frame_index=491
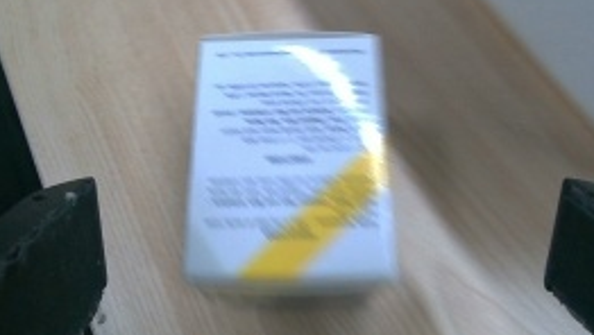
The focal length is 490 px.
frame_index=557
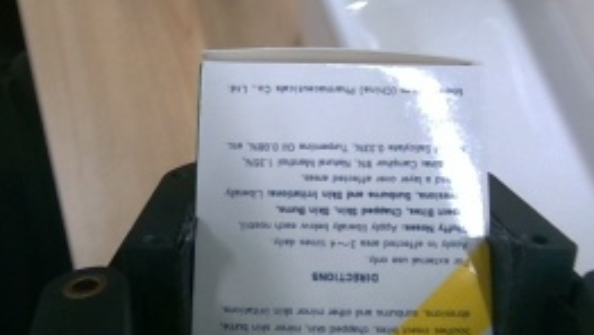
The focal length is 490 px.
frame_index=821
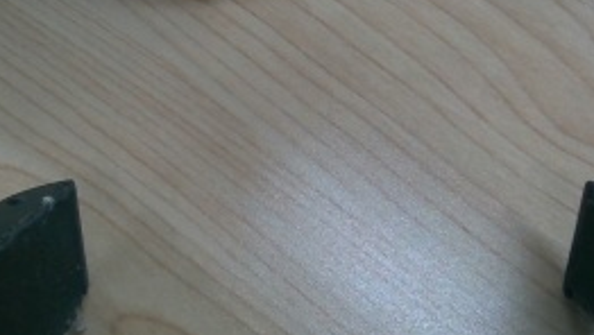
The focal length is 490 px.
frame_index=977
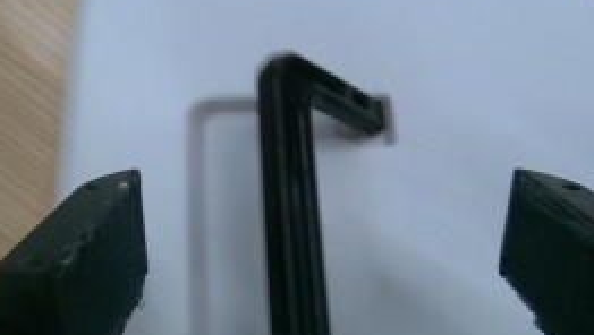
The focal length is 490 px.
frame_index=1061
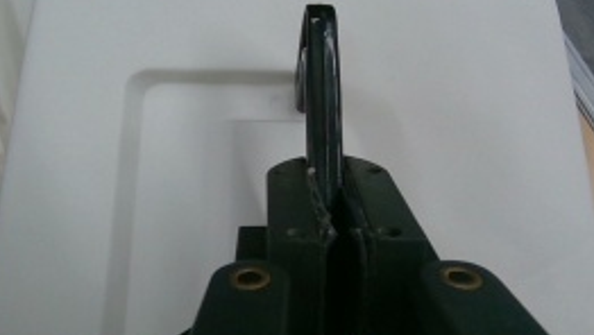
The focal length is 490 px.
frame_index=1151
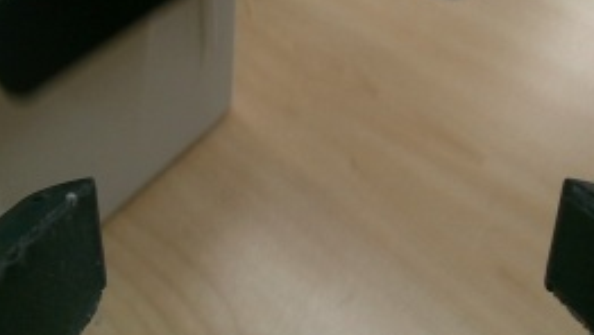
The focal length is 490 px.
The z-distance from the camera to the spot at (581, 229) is 0.082m.
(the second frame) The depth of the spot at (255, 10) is 0.312m.
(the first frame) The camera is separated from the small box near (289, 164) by 0.114m.
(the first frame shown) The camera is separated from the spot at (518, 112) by 0.165m.
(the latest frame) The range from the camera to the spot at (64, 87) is 0.159m.
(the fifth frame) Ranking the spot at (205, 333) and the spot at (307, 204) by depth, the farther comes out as the spot at (307, 204).
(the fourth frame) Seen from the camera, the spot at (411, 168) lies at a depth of 0.167m.
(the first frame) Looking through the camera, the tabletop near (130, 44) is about 0.181m away.
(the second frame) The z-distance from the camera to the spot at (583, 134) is 0.295m.
